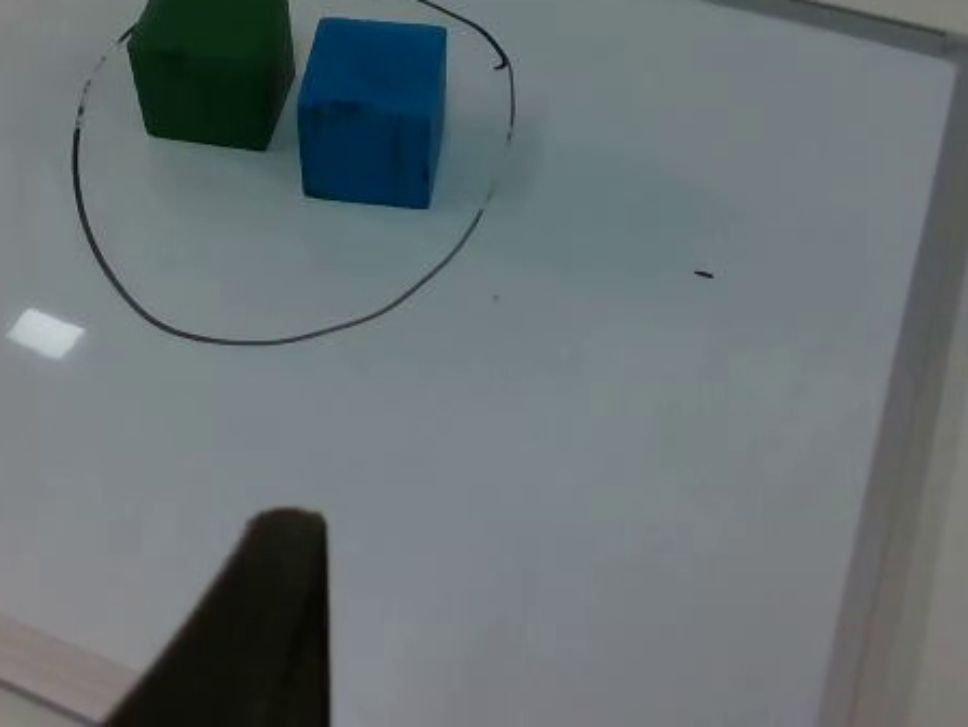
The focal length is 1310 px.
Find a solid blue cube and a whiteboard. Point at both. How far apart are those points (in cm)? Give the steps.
Solid blue cube: pixel (371, 100), depth: about 46.7 cm
Whiteboard: pixel (596, 467), depth: about 42.7 cm
Difference in the image plane: about 14.4 cm
Depth difference = 46.7 - 42.7 = 4.0 cm
Straight-line distance = sqrt(difference in the image plane^2 + depth difference^2) = sqrt(14.4^2 + 4.0^2) = 14.9 cm
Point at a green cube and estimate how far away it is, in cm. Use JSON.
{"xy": [214, 35], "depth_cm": 49.5}
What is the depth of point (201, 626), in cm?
9.5
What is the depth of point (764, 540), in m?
0.409
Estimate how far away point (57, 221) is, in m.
0.504
